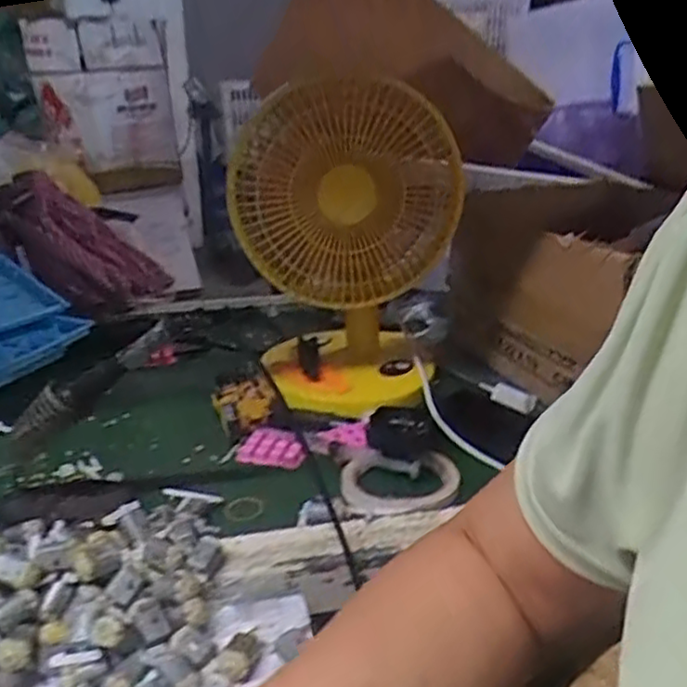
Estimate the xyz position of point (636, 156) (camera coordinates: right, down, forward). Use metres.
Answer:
(0.681, -0.435, 1.678)

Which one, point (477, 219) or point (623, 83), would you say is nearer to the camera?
point (477, 219)

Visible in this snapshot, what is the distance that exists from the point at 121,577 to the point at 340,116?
1.418ft

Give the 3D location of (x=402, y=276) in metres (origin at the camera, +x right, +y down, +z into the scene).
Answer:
(0.058, -0.066, 0.713)

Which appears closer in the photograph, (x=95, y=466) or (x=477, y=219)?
(x=95, y=466)

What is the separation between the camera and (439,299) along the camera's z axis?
934 mm

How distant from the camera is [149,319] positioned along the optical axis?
98.0cm

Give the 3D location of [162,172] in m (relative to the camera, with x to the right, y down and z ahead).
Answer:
(-0.513, -0.486, 2.050)

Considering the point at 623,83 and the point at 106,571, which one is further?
the point at 623,83

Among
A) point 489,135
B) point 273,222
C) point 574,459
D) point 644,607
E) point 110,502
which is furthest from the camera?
point 489,135

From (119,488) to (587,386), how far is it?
438 mm

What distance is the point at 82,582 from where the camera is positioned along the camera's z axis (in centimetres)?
47.5

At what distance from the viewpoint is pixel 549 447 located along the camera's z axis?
0.312 m

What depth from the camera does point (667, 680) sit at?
0.777ft

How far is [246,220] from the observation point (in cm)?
64.6

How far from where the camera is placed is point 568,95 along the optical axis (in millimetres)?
1797

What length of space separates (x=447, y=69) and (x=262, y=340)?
34.15 inches

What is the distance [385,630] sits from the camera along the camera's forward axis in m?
0.324

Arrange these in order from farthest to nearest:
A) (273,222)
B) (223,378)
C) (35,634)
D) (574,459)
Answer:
(223,378), (273,222), (35,634), (574,459)

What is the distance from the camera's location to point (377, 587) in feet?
1.187

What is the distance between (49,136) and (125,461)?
1226mm

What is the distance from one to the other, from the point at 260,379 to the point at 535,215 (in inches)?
16.16

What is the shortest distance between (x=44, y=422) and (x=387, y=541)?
27.0 cm
